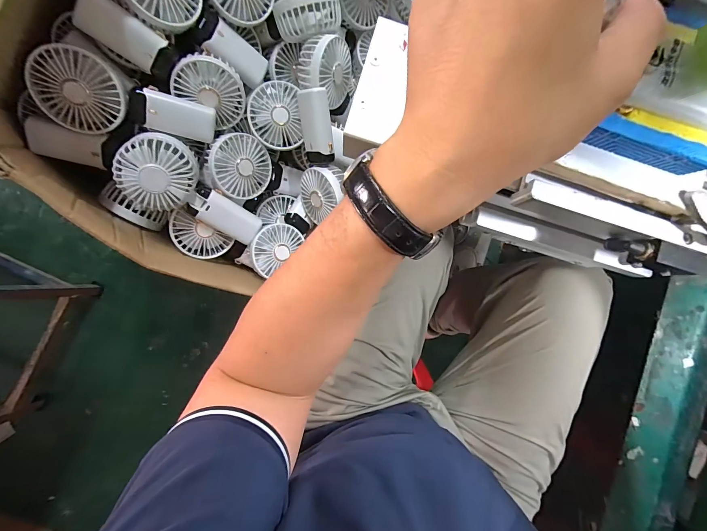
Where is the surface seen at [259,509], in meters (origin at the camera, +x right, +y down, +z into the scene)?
(-0.053, 0.138, 0.181)

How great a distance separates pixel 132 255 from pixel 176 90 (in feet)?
0.726

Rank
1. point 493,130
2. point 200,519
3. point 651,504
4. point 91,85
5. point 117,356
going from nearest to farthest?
1. point 493,130
2. point 200,519
3. point 91,85
4. point 651,504
5. point 117,356

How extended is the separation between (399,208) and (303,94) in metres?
0.336

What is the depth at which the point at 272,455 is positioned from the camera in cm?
20.3

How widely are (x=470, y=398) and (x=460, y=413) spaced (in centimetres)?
2.7

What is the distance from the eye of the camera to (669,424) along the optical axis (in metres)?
0.468

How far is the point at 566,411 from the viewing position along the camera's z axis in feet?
1.378

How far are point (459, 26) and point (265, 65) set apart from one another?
0.414 meters

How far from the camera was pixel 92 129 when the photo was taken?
387 millimetres

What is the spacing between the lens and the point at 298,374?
0.776 ft

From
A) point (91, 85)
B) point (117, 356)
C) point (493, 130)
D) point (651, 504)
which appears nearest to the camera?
point (493, 130)

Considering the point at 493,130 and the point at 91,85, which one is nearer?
the point at 493,130

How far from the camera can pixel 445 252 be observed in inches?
18.48

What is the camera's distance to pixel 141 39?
0.369m

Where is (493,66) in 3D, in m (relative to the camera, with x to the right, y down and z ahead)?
(0.057, -0.080, 0.129)

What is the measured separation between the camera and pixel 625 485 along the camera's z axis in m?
0.475

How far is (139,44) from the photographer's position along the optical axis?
0.370m

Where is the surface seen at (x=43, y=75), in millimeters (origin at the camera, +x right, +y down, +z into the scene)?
(-331, -203, 342)

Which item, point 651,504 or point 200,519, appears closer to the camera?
point 200,519

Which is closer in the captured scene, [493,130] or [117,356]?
[493,130]

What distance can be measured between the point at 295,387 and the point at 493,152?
0.211 m

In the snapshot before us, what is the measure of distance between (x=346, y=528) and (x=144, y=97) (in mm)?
476
